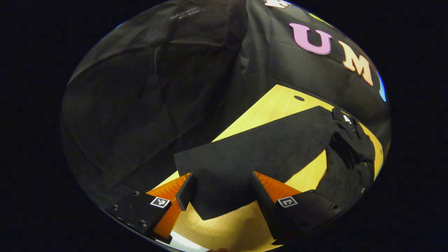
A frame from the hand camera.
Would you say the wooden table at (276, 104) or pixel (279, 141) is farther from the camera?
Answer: The wooden table at (276, 104) is further away.
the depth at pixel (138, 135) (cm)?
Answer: Pixel (138, 135) sits about 25.7 cm away.
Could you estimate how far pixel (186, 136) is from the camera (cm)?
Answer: It's 45.1 cm away.
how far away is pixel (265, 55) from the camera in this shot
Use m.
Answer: Depth: 0.580 m.
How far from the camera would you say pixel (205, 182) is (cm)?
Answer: Close to 13.8 cm.
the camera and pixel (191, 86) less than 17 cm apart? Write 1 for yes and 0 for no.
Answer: 0
